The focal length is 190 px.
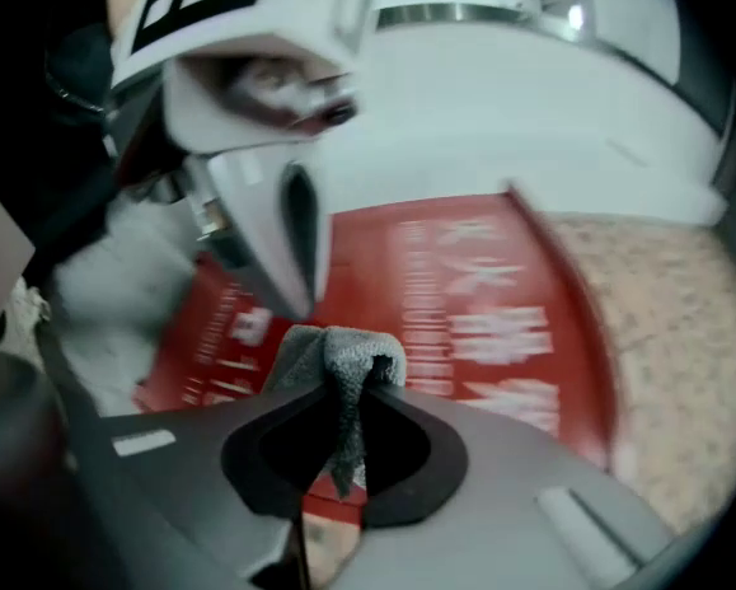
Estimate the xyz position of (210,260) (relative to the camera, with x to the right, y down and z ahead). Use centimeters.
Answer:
(-30.3, -6.5, 29.9)

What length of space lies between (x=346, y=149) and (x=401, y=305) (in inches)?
22.29

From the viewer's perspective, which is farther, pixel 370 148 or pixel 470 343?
pixel 370 148

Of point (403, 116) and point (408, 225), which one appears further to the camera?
point (403, 116)

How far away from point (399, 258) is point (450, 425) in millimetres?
156

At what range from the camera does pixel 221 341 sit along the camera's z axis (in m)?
0.186

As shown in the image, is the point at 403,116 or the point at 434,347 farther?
the point at 403,116

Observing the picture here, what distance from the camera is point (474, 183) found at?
410 millimetres

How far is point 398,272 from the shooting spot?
0.182m

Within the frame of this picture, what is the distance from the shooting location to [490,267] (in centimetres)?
16.1

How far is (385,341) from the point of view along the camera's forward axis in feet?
0.350

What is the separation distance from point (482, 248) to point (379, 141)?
0.503 meters

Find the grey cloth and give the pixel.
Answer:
(336,355)

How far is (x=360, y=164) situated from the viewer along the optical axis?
0.420 metres

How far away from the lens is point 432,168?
38.9 cm

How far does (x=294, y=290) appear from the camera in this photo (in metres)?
0.082

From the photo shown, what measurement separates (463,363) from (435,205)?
0.190 m

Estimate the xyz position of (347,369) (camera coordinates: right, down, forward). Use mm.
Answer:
(-11, 40, 100)
